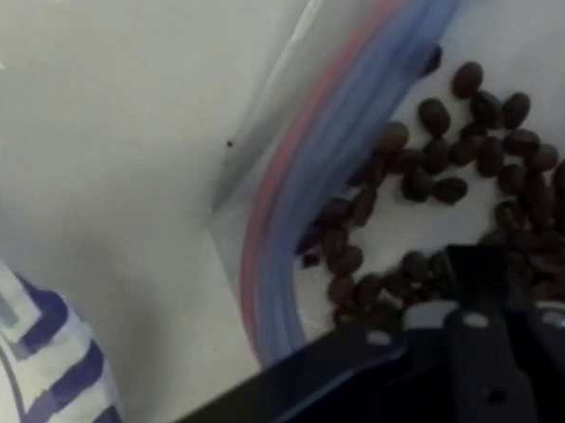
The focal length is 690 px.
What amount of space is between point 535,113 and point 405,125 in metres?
0.04

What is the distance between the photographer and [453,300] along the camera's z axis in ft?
0.46

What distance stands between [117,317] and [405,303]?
0.08 m

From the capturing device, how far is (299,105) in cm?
16.9

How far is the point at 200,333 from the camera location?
18.7 cm

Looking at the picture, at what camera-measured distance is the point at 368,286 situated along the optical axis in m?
0.19

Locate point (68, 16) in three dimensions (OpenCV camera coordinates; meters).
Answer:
(-0.044, -0.040, 0.148)

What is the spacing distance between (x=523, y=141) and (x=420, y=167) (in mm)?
31

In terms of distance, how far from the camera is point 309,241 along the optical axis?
183 mm

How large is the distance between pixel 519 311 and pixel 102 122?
9.8 centimetres

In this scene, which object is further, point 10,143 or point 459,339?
point 10,143

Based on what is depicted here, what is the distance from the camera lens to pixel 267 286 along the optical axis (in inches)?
7.32

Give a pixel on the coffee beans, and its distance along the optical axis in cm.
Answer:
(556, 233), 20.2 cm

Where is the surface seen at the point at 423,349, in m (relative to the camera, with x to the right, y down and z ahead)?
(0.026, 0.025, 0.124)

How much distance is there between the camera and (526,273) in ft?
0.66

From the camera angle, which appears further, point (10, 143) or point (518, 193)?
point (518, 193)

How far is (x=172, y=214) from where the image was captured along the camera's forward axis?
6.75 inches

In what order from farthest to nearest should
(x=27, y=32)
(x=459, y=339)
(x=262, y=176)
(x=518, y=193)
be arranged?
1. (x=518, y=193)
2. (x=262, y=176)
3. (x=27, y=32)
4. (x=459, y=339)
